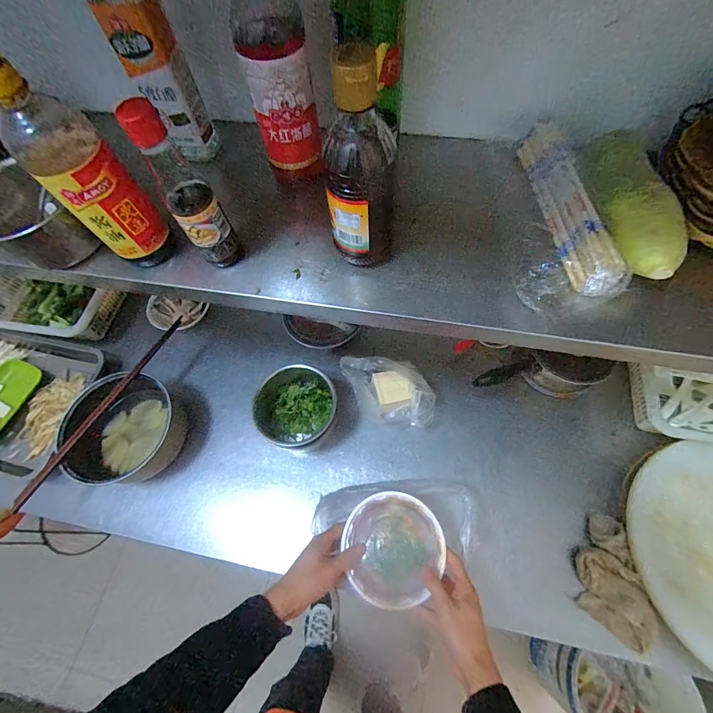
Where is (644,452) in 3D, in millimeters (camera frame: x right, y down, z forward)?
(546, 183, 665)

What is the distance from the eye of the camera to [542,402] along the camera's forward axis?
74.6 centimetres

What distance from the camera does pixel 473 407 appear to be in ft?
2.386

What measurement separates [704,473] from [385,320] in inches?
25.39

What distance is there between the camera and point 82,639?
1.250m

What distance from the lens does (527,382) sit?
75.6cm

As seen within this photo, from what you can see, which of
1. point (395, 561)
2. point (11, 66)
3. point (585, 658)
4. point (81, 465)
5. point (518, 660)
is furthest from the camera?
point (518, 660)

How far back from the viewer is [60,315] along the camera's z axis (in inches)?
34.63

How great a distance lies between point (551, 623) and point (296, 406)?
574mm

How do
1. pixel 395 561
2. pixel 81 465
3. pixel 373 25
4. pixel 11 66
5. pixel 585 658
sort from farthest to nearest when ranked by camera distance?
pixel 585 658 → pixel 81 465 → pixel 395 561 → pixel 373 25 → pixel 11 66

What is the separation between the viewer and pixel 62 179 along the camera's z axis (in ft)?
0.992

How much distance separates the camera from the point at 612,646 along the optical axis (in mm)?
563

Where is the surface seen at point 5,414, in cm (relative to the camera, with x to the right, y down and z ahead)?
(-79.2, 13.2, 79.1)

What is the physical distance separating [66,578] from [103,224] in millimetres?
1604

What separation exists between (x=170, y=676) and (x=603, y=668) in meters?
1.250

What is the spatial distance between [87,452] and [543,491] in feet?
2.872

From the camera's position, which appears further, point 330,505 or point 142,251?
point 330,505

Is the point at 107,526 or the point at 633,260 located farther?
the point at 107,526

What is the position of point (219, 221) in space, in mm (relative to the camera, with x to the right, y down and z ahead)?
(-144, -142, 368)

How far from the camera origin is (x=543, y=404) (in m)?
0.744

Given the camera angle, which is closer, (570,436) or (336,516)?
(336,516)

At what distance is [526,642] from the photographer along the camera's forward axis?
1189 millimetres

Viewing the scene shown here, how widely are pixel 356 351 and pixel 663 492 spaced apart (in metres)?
0.616
